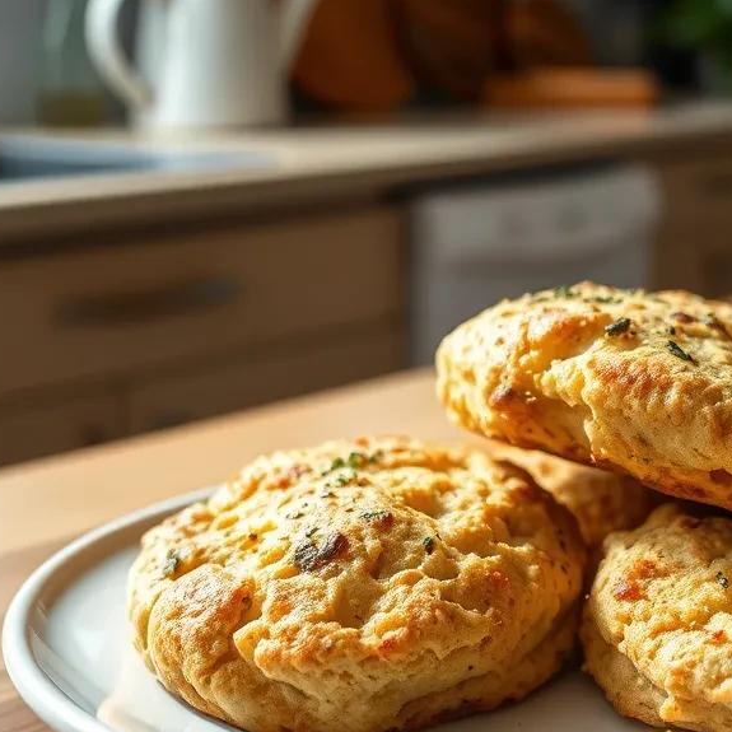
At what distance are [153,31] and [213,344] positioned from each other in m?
0.86

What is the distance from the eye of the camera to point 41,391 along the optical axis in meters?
1.91

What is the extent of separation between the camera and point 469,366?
24.0 inches

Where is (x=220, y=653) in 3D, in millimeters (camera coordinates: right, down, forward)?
(-46, 91, 510)

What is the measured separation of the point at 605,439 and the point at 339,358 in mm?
1720

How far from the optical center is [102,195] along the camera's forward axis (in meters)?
1.89

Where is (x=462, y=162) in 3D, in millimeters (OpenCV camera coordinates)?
(145, -306, 2386)

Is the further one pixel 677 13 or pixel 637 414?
pixel 677 13

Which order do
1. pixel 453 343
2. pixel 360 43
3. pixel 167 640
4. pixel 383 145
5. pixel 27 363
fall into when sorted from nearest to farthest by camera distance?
pixel 167 640, pixel 453 343, pixel 27 363, pixel 383 145, pixel 360 43

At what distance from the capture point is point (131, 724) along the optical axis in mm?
517

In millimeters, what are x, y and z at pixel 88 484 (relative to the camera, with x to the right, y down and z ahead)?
(-153, 65, 886)

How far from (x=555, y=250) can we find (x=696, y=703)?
2.04m

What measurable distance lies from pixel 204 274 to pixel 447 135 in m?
0.70

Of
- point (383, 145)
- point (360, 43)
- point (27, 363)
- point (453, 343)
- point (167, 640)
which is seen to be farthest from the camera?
point (360, 43)

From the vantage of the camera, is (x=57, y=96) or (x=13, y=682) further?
(x=57, y=96)

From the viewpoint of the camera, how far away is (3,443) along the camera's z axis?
6.17 ft

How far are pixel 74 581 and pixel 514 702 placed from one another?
198mm

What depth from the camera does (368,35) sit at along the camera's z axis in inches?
128

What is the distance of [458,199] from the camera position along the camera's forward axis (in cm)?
236

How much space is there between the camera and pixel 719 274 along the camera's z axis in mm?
3138

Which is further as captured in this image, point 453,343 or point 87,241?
point 87,241

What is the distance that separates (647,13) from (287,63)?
1.47 meters

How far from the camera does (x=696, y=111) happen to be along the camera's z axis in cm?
321
